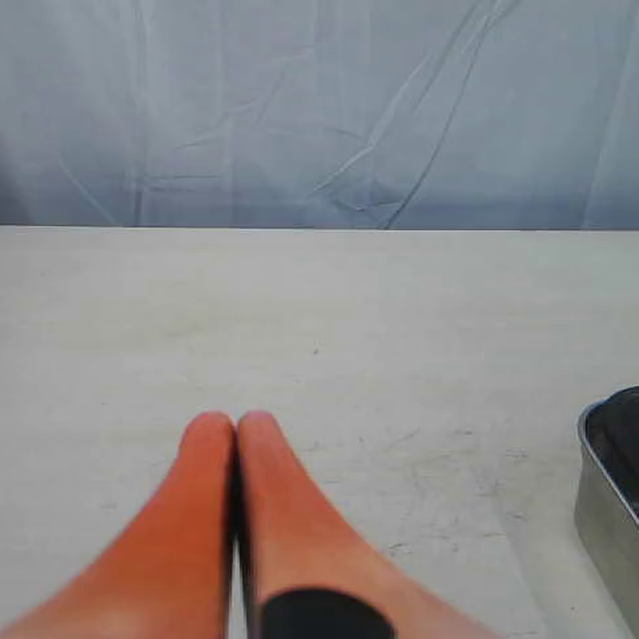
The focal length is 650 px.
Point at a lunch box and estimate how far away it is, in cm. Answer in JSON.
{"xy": [618, 511], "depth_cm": 29.5}
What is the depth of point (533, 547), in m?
0.339
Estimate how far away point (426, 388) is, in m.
0.455
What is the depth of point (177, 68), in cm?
68.3
